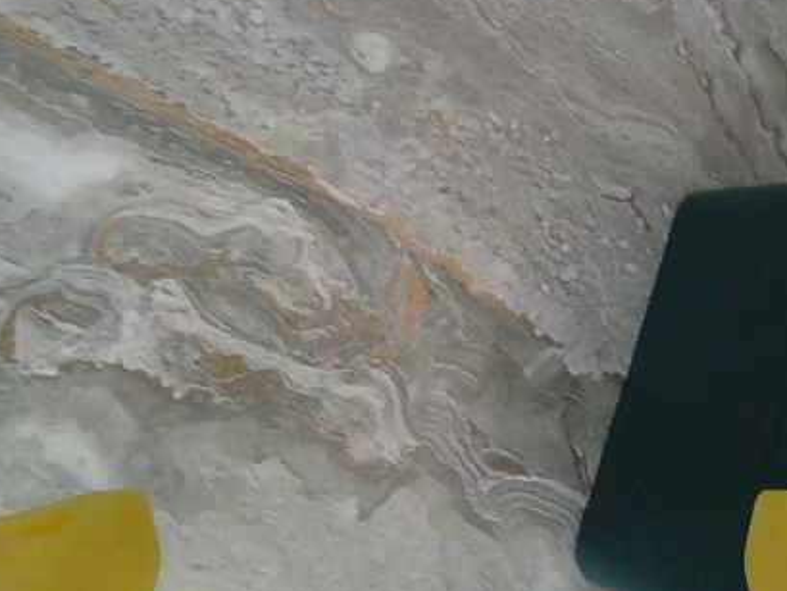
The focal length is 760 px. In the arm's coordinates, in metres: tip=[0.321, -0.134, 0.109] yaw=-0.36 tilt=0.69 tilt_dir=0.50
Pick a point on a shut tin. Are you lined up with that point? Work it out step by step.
Shut tin: at (739, 384)
Going straight down, the gripper lands at: (257, 420)
Offset right in the image ≈ 0.110 m
Offset up in the image ≈ 0.007 m
Image right, in the arm's axes = (cos(yaw), sin(yaw)) = (cos(-0.36), sin(-0.36)) = (0.936, -0.352)
Image up, in the arm's axes = (-sin(yaw), cos(yaw)) = (0.352, 0.936)
Move = offset right · image right + offset up · image up = 0.110 · (0.936, -0.352) + 0.007 · (0.352, 0.936) = (0.105, -0.032) m
New position = tip + move = (0.321, -0.134) + (0.105, -0.032) = (0.426, -0.166) m
Distance to move = √(0.105² + (-0.032)²) = 0.110 m
Lined up (within 0.02 m)? 0.110 ≥ 0.02, so no
